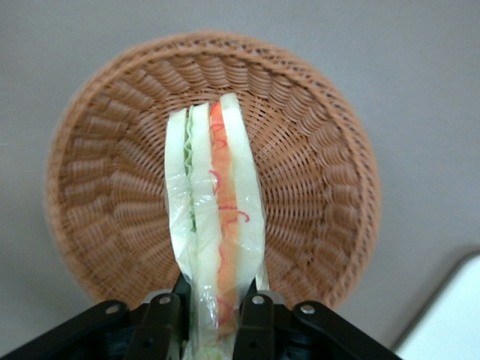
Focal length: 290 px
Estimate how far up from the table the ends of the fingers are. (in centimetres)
To bring its tips level with the table, the hand must descend 14.7 centimetres.
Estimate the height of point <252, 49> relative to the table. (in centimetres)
Measured up from the table, point <252, 49> is at 5.8 centimetres.
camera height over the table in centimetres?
The camera is 29.5 centimetres above the table.
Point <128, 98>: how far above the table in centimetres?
Relative to the table, the height of point <128, 98> is 3.4 centimetres.
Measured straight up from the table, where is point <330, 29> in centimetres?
Point <330, 29> is 0.0 centimetres above the table.
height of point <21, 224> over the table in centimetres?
Relative to the table, the height of point <21, 224> is 0.0 centimetres.
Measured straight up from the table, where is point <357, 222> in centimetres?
Measured up from the table, point <357, 222> is at 5.2 centimetres.
